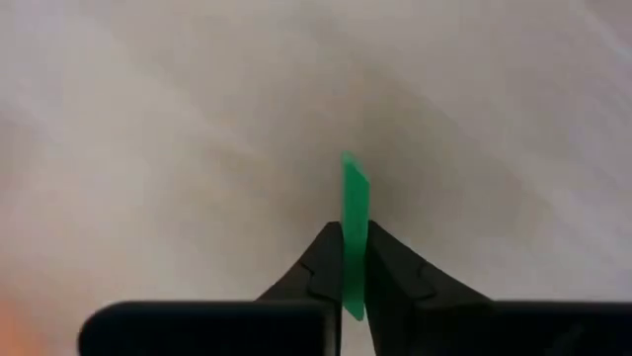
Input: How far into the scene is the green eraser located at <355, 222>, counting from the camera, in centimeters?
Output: Approximately 9.2 centimeters
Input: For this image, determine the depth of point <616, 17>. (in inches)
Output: Approximately 3.7 inches
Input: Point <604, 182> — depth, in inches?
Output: Approximately 4.1 inches
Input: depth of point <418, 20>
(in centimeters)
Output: Approximately 9.9 centimeters
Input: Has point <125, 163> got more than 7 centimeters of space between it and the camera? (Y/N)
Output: Y
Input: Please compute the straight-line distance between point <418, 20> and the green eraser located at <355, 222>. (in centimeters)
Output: Approximately 6.6 centimeters
